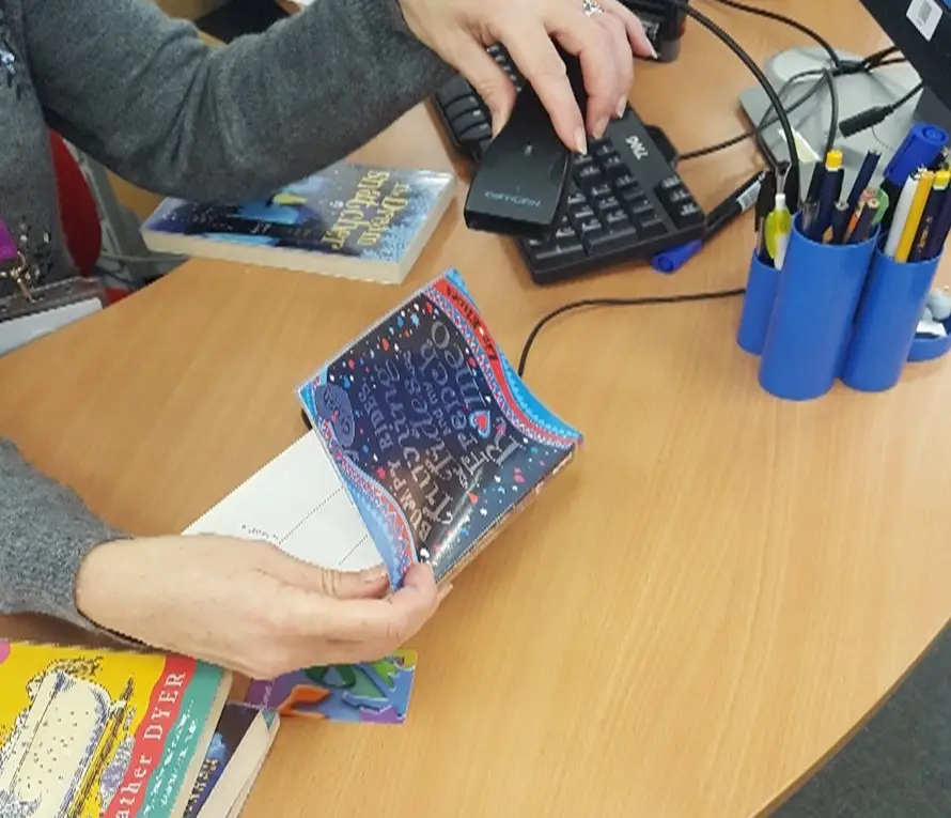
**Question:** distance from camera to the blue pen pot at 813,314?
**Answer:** 863 millimetres.

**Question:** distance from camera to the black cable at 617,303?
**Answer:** 970 millimetres.

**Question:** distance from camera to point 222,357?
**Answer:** 956 millimetres.

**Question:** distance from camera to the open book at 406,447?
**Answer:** 850 millimetres.

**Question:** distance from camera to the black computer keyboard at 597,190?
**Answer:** 1016 millimetres.

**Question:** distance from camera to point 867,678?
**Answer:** 784 millimetres.

